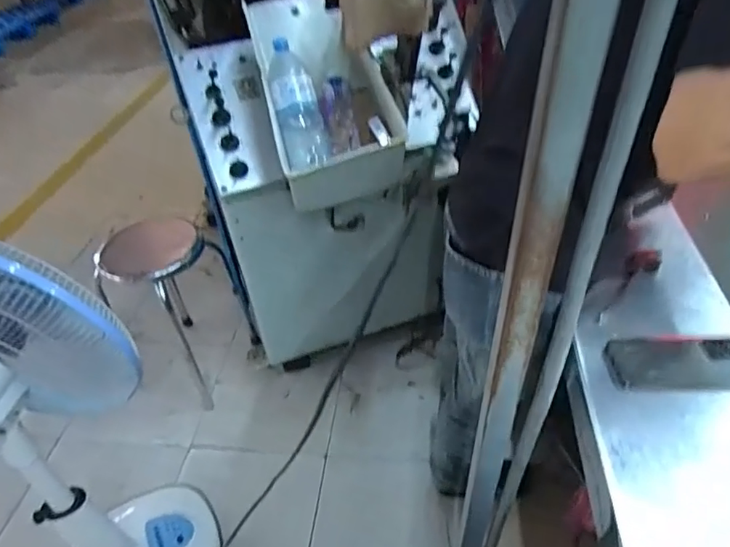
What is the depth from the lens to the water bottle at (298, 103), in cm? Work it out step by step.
Edge pixels: (278, 37), (312, 167)
True span across the view ≈ 27.4 cm
Apparent span = √((312 - 278)² + (167 - 37)²) = 134 px
Focal length ≈ 530 px
Distance = focal length · true span / apparent span = 530 · 27.4 / 134 = 108.4 cm
